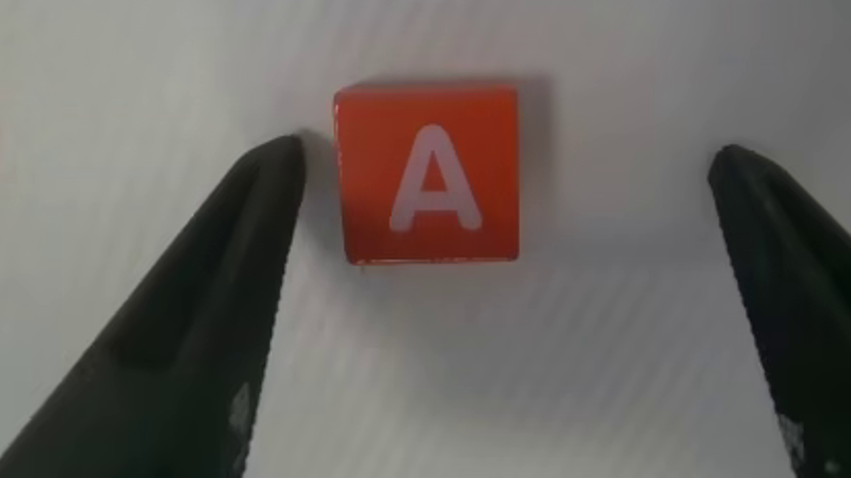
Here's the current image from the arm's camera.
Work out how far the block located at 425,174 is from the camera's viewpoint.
0.110 m.

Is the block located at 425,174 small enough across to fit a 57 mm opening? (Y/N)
Y.

